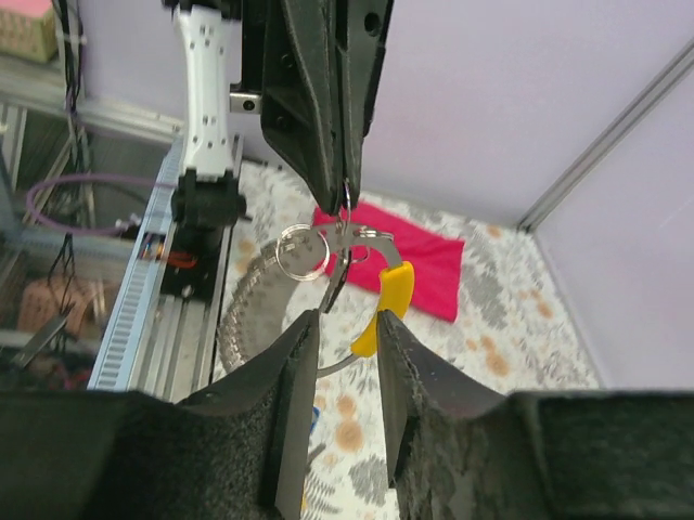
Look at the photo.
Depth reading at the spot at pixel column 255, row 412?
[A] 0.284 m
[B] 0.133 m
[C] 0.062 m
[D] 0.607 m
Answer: C
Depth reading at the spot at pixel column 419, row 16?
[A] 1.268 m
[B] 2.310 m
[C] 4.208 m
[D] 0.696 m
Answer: D
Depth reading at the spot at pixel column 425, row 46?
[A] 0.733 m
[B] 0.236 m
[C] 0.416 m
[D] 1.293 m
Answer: A
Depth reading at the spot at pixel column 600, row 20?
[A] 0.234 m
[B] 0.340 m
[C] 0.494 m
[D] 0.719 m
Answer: D
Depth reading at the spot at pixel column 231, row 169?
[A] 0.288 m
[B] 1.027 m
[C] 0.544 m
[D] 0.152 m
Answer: C
